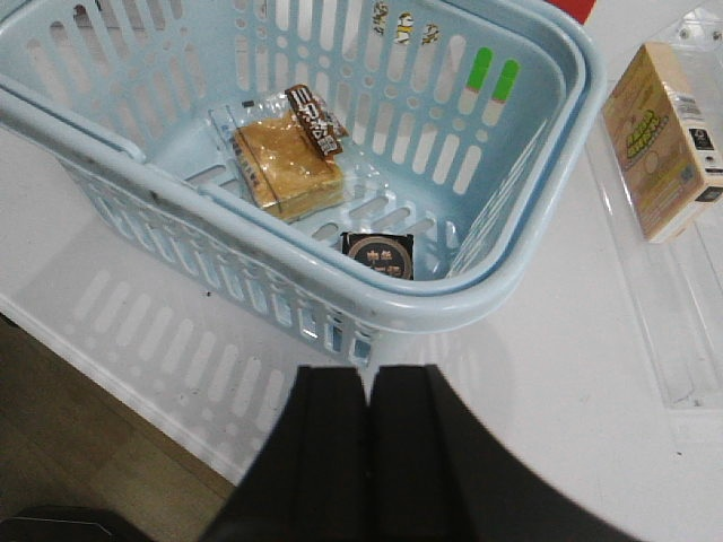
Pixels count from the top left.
Let me know the depth of the point at (482,521). Its depth is about 6.7 centimetres.
Work out how far the point at (63,417) is from the point at (681,130). Around 116.0 centimetres, point to point.
The point at (332,473) from the point at (569,206), distance? It's about 46.5 centimetres.
Now determine: the point at (681,130) or the point at (332,473), which is farther from the camera? The point at (681,130) is more distant.
Checking: how far is the point at (569,206) from my camera right now? Somewhere near 49.7 centimetres.
